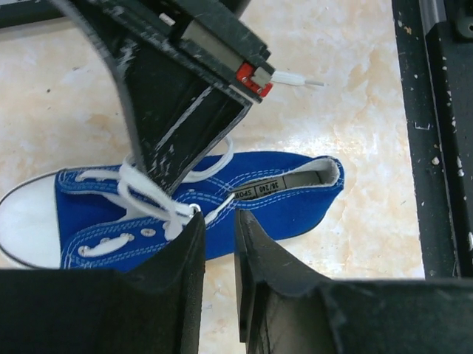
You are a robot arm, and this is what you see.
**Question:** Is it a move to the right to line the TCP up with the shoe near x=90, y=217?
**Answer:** No.

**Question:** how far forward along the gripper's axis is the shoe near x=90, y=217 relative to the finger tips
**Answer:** About 1.6 inches.

